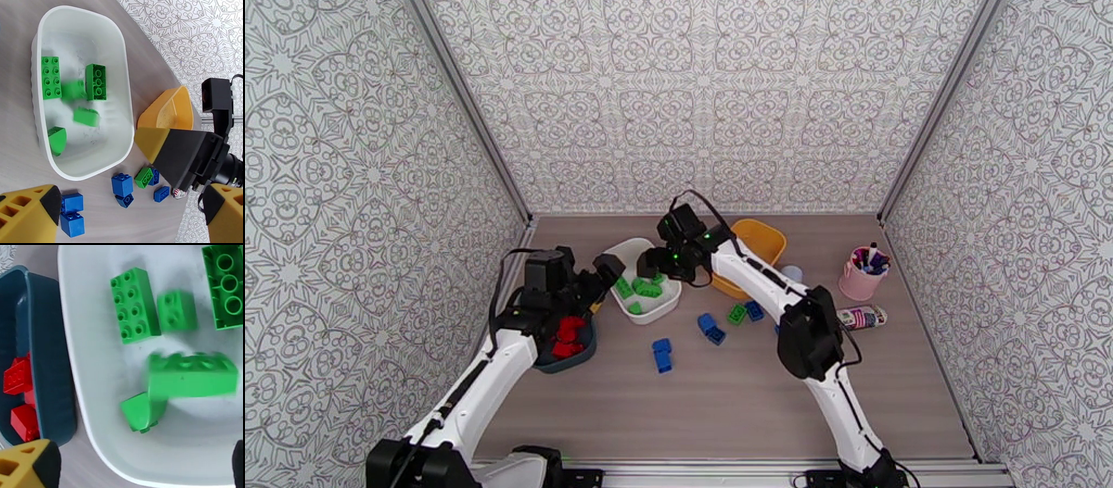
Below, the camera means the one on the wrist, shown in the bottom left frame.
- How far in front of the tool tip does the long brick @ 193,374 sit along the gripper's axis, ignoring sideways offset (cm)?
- Something like 7.3 cm.
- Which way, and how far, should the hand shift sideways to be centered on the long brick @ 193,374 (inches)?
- Around 1.0 in right.
